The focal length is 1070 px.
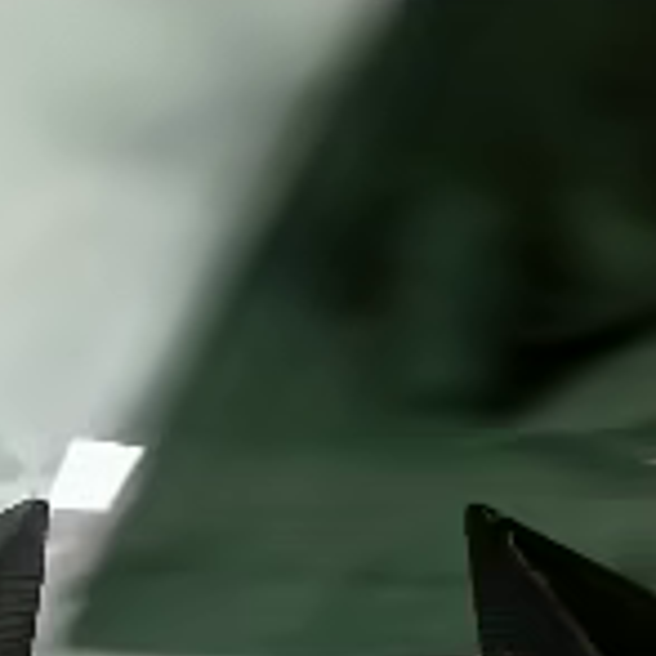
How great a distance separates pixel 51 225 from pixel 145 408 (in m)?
0.04

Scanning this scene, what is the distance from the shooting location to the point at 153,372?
181mm

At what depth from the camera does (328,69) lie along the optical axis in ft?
0.55

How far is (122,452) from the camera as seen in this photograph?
0.19 metres

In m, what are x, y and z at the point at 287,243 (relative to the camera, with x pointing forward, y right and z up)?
(0.180, -0.007, 0.014)

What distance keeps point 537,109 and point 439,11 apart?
2.9 centimetres

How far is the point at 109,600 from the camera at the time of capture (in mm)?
203

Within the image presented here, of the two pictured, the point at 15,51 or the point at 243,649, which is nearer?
the point at 15,51

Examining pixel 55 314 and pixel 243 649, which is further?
pixel 243 649

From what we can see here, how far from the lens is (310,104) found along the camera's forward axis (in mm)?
169

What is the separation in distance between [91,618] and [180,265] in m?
0.08

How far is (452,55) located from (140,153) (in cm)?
5.4

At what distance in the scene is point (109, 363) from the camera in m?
0.18

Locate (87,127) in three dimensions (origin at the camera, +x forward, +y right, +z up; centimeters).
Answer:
(15.3, -3.5, 2.9)

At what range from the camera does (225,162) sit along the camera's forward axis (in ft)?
0.55

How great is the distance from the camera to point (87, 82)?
0.15 metres

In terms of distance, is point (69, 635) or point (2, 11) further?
point (69, 635)

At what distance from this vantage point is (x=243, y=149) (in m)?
0.17

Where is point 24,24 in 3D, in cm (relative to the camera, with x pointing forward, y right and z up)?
(14.3, -4.0, 4.1)
